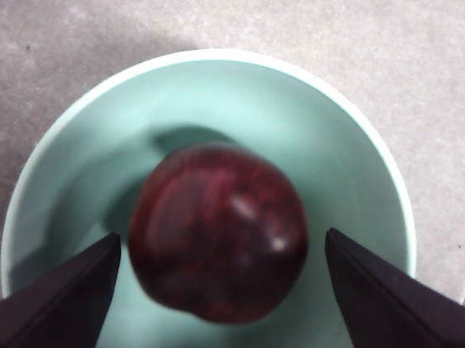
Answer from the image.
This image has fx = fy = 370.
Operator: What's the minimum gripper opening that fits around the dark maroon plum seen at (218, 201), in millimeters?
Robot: The width of the dark maroon plum seen at (218, 201) is 55 mm.
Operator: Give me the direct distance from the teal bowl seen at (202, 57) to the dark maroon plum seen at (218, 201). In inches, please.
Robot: As the crow flies, the teal bowl seen at (202, 57) to the dark maroon plum seen at (218, 201) is 1.7 in.
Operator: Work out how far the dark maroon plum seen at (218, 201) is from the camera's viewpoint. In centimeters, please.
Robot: Along the camera's viewing axis, the dark maroon plum seen at (218, 201) is 10.8 cm out.
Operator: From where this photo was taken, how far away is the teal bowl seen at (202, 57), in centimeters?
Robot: Seen from the camera, the teal bowl seen at (202, 57) lies at a depth of 11.1 cm.
